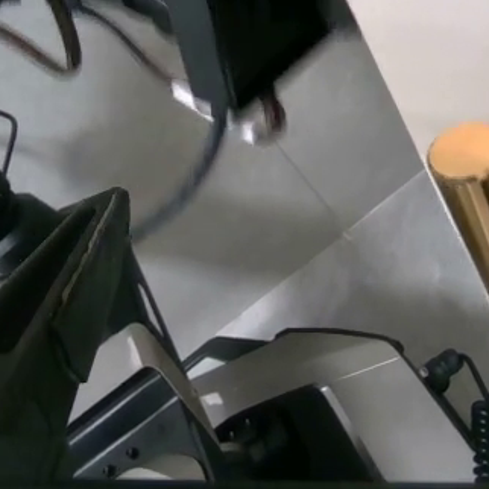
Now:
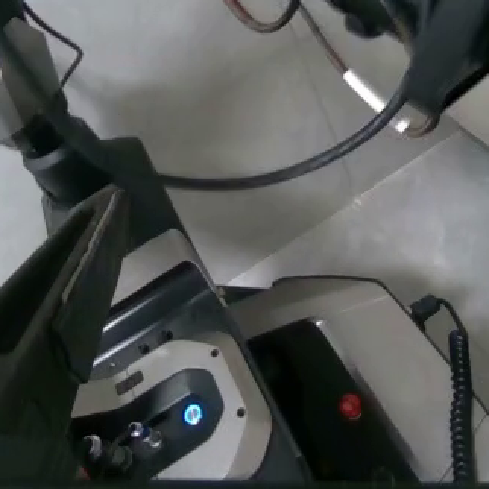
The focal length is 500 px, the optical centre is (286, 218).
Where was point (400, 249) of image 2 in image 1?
[421, 289]
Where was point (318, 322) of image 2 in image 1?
[323, 388]
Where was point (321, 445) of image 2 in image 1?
out of view
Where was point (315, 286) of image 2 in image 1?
[319, 343]
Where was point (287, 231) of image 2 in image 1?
[301, 266]
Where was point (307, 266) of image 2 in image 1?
[323, 306]
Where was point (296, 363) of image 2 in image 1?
[300, 436]
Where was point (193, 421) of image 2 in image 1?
out of view
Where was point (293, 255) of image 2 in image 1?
[309, 293]
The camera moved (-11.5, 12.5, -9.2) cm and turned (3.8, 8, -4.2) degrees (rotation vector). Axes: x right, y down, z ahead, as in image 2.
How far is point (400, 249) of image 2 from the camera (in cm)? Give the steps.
Same point in image 1: (421, 289)
Lens distortion: small
Without the rotation = (421, 289) rotated by (-3.8, -8, 4.2) degrees = (343, 328)
Parallax in y = 328 - 249 = 79 px
Pixels from centre = 328 - 218 = 110 px
Depth = (focal length * move down - pixels from centre * move ahead) / parallax = (500 * 12.5 - 110 * (-9.2)) / 79 = (6250 - (-1012)) / 79 = 7262 / 79 = 91.9 cm
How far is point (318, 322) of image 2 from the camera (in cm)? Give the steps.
Same point in image 1: (323, 388)
Lens distortion: small
Without the rotation = (323, 388) rotated by (-3.8, -8, 4.2) degrees = (239, 426)
Parallax in y = 426 - 322 = 104 px
Pixels from centre = 426 - 218 = 208 px
Depth = (focal length * move down - pixels from centre * move ahead) / parallax = (500 * 12.5 - 208 * (-9.2)) / 104 = (6250 - (-1913.6)) / 104 = 8163.6 / 104 = 78.5 cm
